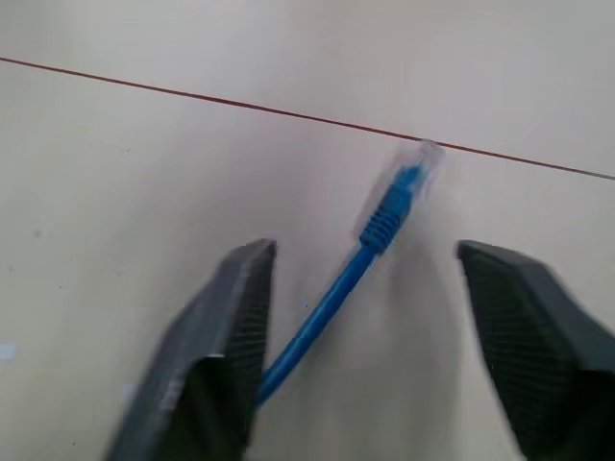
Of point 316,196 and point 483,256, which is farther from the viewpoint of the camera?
point 316,196

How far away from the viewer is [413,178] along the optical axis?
12.6 cm

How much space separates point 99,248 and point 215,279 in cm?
5.7

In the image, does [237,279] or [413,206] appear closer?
[237,279]

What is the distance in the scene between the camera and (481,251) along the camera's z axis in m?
0.087

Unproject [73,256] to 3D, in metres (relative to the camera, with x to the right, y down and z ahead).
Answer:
(-0.066, 0.008, 0.109)

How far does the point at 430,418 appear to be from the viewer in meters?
0.094

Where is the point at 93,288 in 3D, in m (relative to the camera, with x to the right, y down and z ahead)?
(-0.058, 0.016, 0.105)

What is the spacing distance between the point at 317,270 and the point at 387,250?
0.023m

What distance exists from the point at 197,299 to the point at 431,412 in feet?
0.218

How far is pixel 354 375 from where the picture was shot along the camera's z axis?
98 millimetres

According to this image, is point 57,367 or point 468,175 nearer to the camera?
point 57,367

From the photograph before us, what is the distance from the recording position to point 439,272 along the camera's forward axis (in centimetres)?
11.2

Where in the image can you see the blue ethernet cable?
[380, 230]

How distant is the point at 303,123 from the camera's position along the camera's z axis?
13.8 cm

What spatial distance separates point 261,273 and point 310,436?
1.68 inches

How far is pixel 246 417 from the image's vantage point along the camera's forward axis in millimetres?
68

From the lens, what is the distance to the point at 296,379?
95 millimetres
